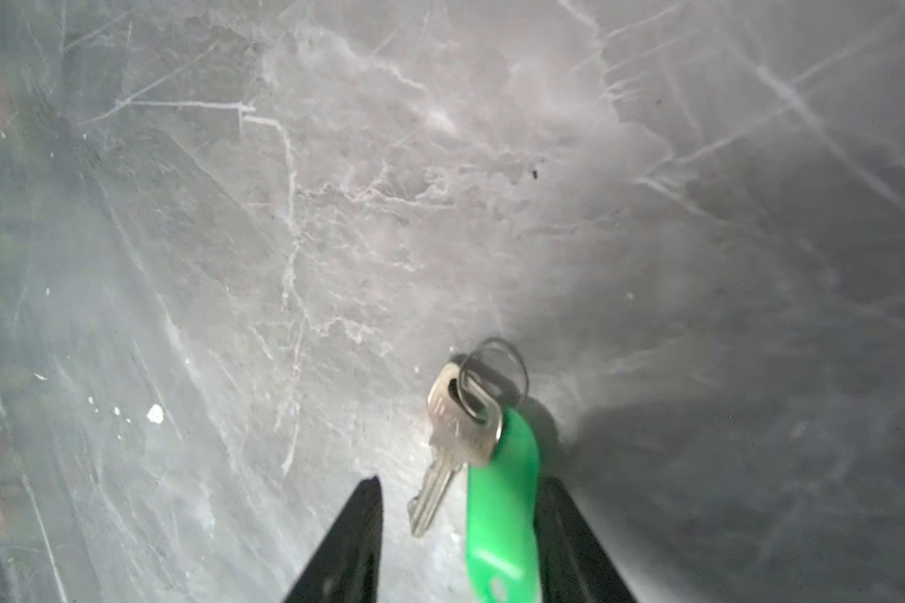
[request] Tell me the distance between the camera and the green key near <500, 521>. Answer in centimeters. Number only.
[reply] 10.4
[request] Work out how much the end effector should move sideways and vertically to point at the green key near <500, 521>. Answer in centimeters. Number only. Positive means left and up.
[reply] (-1.2, -1.4)
